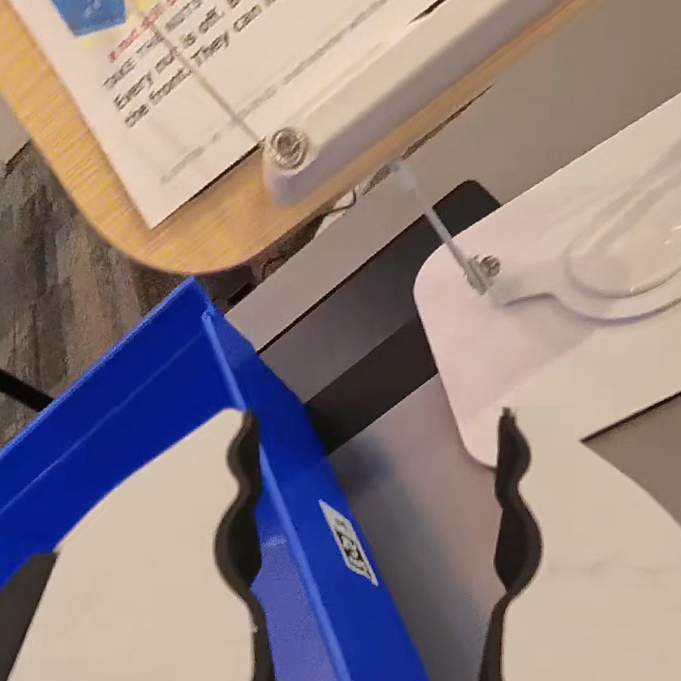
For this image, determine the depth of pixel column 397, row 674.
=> Looks like 23.4 centimeters.
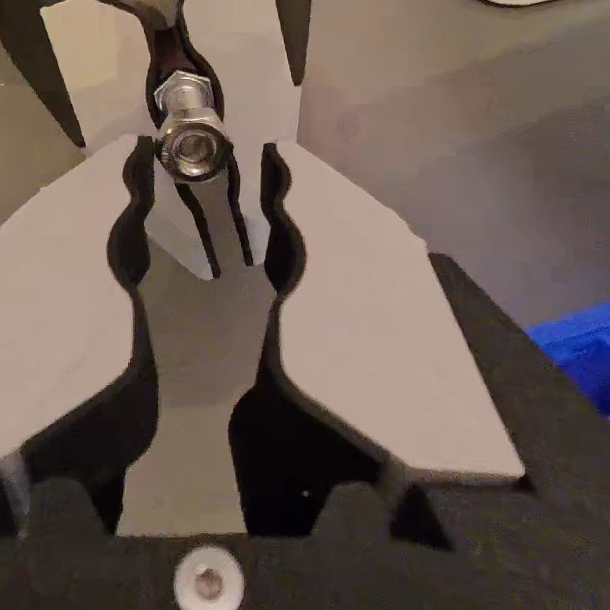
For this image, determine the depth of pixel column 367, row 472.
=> Looks like 7.1 centimeters.
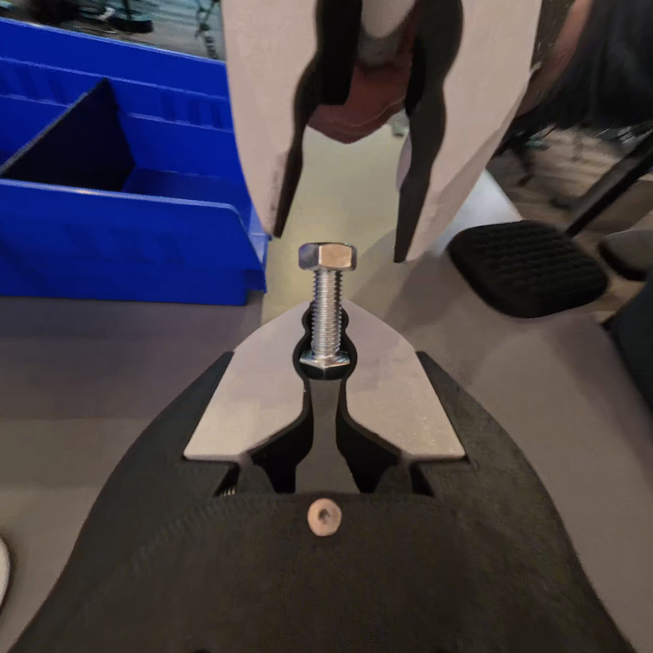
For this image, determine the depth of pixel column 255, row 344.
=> Looks like 9.7 centimeters.
